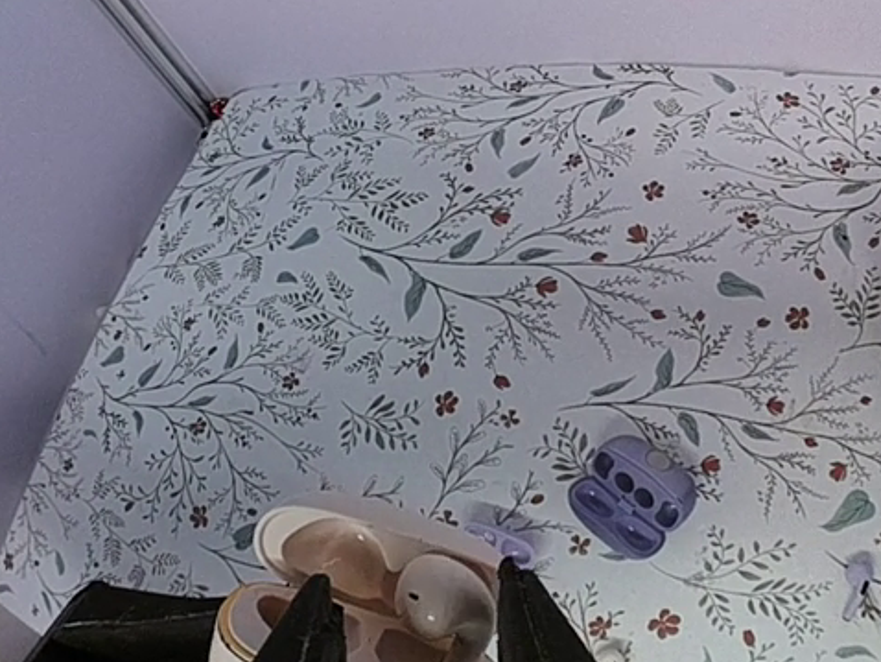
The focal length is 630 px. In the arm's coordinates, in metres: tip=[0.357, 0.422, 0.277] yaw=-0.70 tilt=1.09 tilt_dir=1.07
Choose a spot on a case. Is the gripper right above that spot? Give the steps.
Case: pixel (343, 557)
Spot straight below the gripper: (432, 602)
Offset right in the picture ≈ -0.018 m
Offset up in the picture ≈ 0.009 m
Picture right, in the arm's axes = (cos(yaw), sin(yaw)) = (cos(-0.70), sin(-0.70)) = (0.765, -0.644)
Picture up, in the arm's axes = (-sin(yaw), cos(yaw)) = (0.644, 0.765)
Move = offset right × picture right + offset up × picture up = -0.018 × (0.765, -0.644) + 0.009 × (0.644, 0.765) = (-0.008, 0.018) m
New position = tip + move = (0.357, 0.422) + (-0.008, 0.018) = (0.349, 0.440) m
Distance to move = √((-0.008)² + 0.018²) = 0.01970 m
Lined up (within 0.02 m)? 0.01970 < 0.02, so yes
